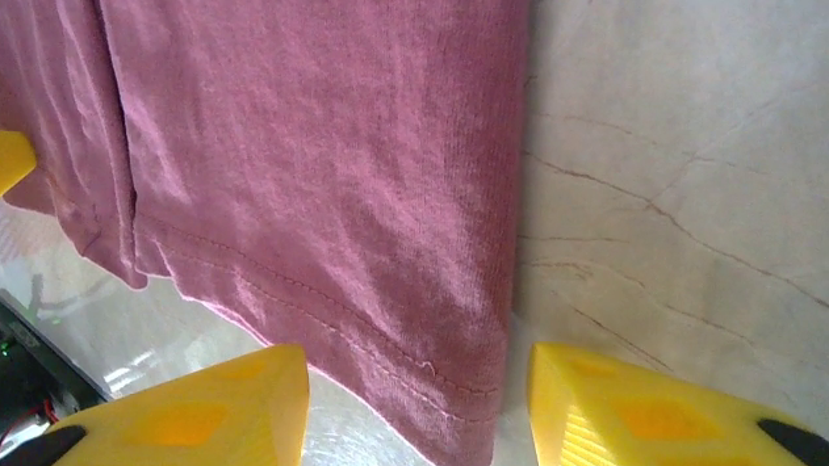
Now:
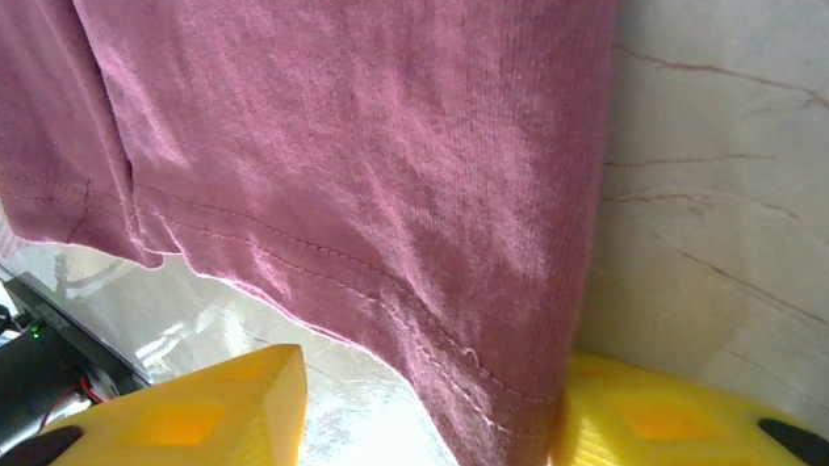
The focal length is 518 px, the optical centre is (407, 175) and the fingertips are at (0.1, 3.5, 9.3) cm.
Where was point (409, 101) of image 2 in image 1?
[378, 175]
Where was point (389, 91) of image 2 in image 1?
[362, 165]
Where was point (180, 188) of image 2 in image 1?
[179, 220]
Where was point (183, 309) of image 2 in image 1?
[161, 334]
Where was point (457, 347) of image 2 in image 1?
[415, 362]
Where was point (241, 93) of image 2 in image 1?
[243, 150]
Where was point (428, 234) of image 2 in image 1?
[387, 276]
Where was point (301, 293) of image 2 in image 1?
[274, 319]
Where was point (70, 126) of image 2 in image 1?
[82, 155]
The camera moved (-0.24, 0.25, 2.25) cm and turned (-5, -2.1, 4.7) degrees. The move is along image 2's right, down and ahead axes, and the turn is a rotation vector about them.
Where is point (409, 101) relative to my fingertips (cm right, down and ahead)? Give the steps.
Match in image 1: (378, 175)
Lens distortion: small
Without the rotation = (378, 175) rotated by (5, 2.1, -4.7) degrees = (395, 131)
Shift in y = 131 - 101 = 30 px
Pixels from centre = 131 - 175 = -44 px
Depth = (focal length · move down - pixels from centre · move ahead) / shift = (518 · 0.25 - (-44) · 2.25) / 30 = (129.5 - (-99)) / 30 = 228.5 / 30 = 7.6 cm
Right of the camera = (x - centre x) · depth / focal length = (409 - 407) · 7.6 / 518 = 0.0 cm
Down from the camera = (y - centre y) · depth / focal length = (101 - 175) · 7.6 / 518 = -1.1 cm
From the fingertips = (right, down, depth) - fingertips = (0.0, -1.1, 7.6) - (0.1, 3.5, 9.3) = (-0.1, -4.6, -1.7) cm
Between the fingers? no
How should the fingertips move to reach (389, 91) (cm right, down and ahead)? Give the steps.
Match in image 1: (362, 165)
Lens distortion: small
Without the rotation = (362, 165) rotated by (5, 2.1, -4.7) degrees = (378, 123)
Shift in y = 123 - 91 = 32 px
Pixels from centre = 123 - 175 = -52 px
Depth = (focal length · move down - pixels from centre · move ahead) / shift = (518 · 0.25 - (-52) · 2.25) / 32 = (129.5 - (-117)) / 32 = 246.5 / 32 = 7.7 cm
Right of the camera = (x - centre x) · depth / focal length = (389 - 407) · 7.7 / 518 = -0.3 cm
Down from the camera = (y - centre y) · depth / focal length = (91 - 175) · 7.7 / 518 = -1.2 cm
From the fingertips = (right, down, depth) - fingertips = (-0.3, -1.2, 7.7) - (0.1, 3.5, 9.3) = (-0.4, -4.7, -1.6) cm
Between the fingers? no
